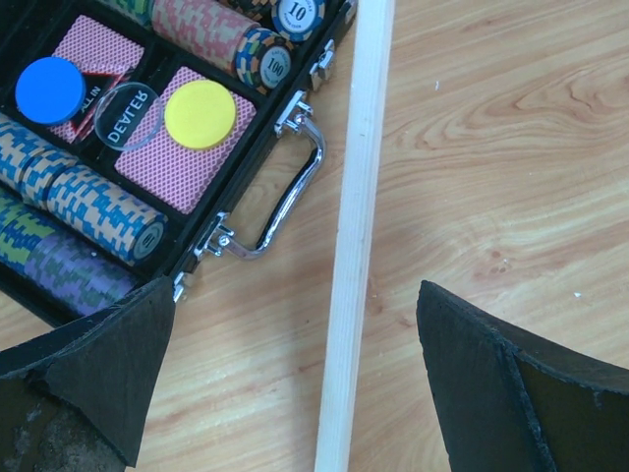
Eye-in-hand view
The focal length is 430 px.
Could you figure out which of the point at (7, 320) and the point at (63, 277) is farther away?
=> The point at (7, 320)
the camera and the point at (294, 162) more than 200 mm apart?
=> Yes
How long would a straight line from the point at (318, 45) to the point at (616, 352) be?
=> 281 mm
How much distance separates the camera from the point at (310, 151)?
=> 310 mm
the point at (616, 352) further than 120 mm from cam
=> Yes
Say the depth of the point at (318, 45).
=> 282 mm
